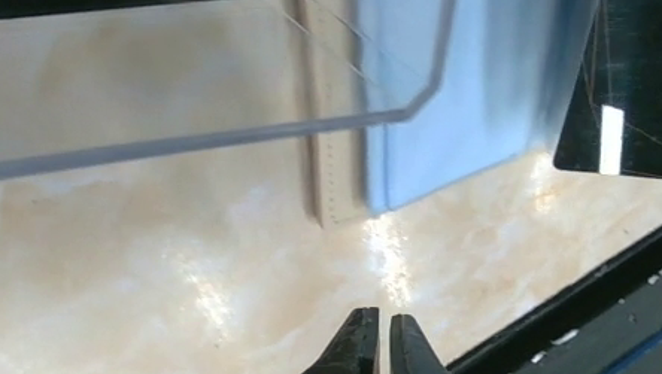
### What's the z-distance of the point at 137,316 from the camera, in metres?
Close to 0.176 metres.

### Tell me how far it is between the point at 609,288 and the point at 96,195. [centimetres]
About 25.1 centimetres.

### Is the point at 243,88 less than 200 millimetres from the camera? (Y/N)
Y

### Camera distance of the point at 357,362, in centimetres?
It's roughly 10.5 centimetres from the lens.

